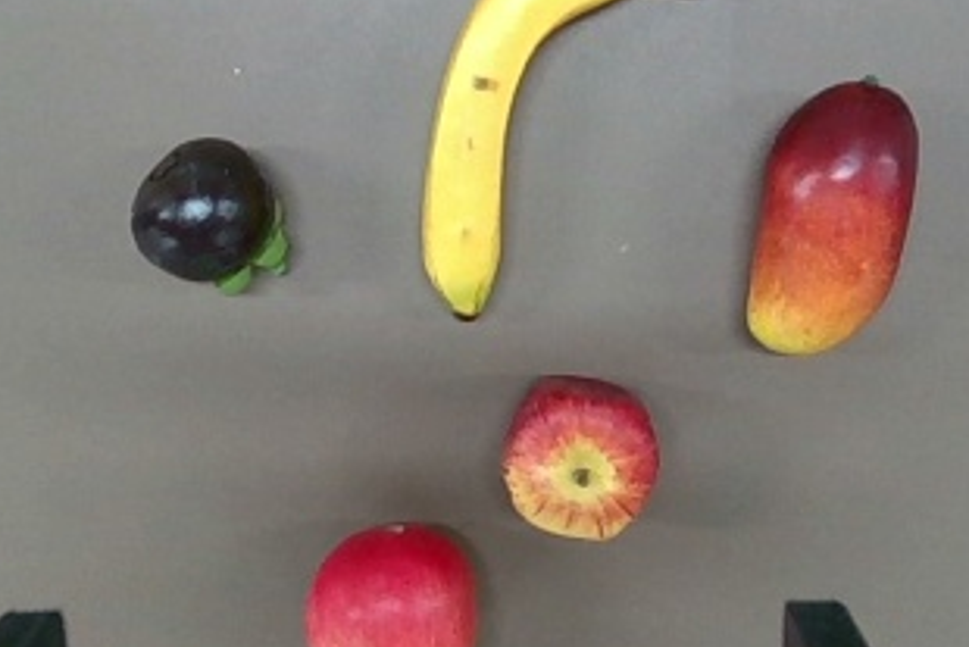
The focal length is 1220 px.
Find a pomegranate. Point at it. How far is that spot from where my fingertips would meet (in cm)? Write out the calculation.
Where the fingertips would meet: pixel (433, 634), depth: about 16.4 cm
Pomegranate: pixel (398, 623), depth: about 50.7 cm
Forward = object depth - fingertip depth = 50.7 - 16.4 = 34.3 cm
Right of the fingertips: about -3.6 cm
Down from the fingertips: about 12.6 cm
Total distance = sqrt(forward^2 + right^2 + down^2) = sqrt(34.3^2 + (-3.6)^2 + 12.6^2) = 36.7 cm
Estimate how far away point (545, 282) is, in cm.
56.0
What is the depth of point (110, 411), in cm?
57.2
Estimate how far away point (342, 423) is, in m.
0.569
